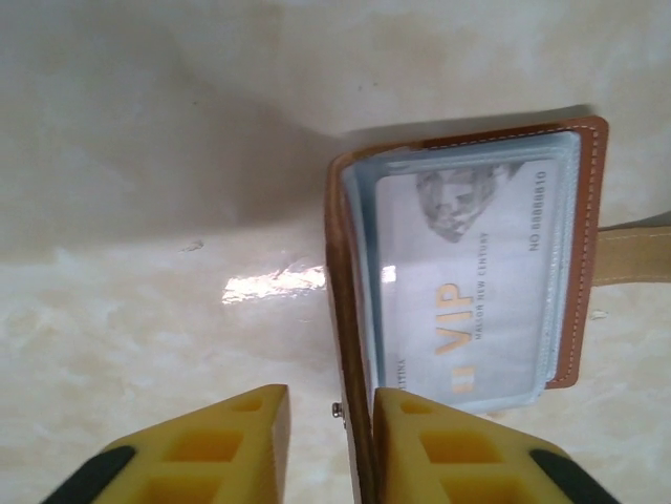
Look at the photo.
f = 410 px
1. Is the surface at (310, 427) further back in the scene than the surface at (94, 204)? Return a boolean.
True
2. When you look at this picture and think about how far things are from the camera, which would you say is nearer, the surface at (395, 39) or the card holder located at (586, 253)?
The surface at (395, 39).
